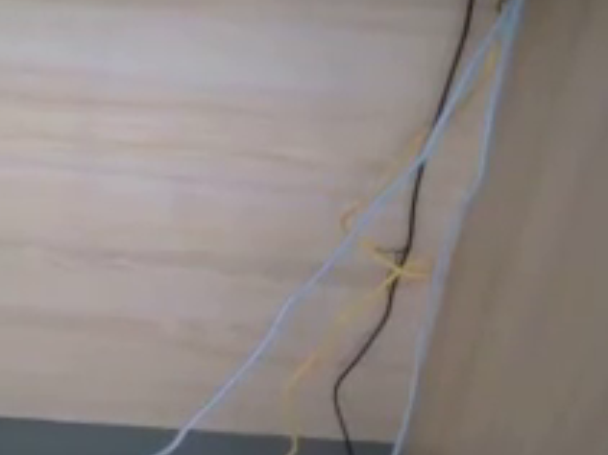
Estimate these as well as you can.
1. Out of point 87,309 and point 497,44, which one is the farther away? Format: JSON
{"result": "point 87,309"}
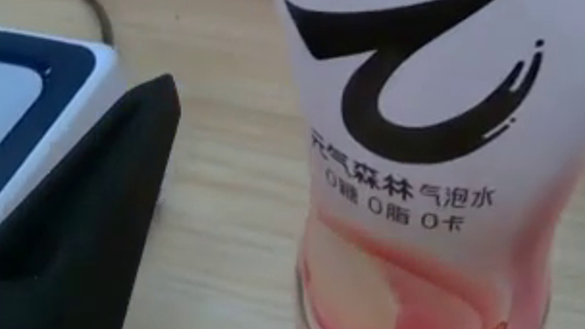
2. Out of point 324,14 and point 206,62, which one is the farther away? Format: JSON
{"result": "point 206,62"}
